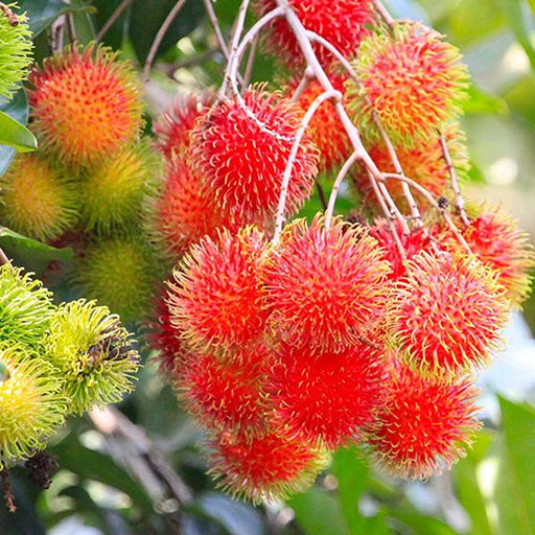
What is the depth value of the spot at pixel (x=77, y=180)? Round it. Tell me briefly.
Looks like 84 cm.
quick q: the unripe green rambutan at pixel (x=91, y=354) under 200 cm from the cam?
Yes
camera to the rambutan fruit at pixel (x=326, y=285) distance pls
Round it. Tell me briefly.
Roughly 70 cm from the viewpoint.
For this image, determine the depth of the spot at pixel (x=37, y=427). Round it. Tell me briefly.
65 cm, roughly.
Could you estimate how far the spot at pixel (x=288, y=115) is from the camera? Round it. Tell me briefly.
The camera is 76 cm from the spot at pixel (x=288, y=115).
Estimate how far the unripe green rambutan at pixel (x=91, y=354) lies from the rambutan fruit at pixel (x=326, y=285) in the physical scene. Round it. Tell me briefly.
It's about 11 cm.
